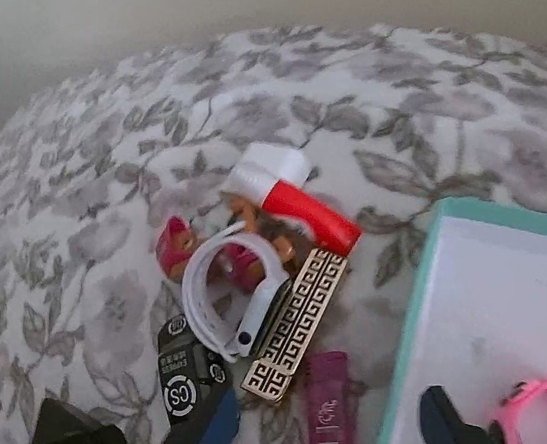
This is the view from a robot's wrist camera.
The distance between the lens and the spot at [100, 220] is 288 mm.
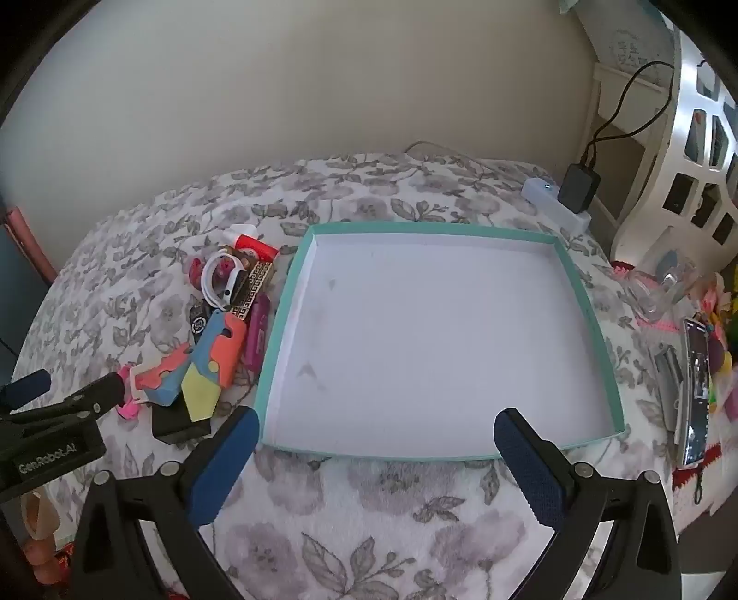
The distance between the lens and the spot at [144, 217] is 463 mm.
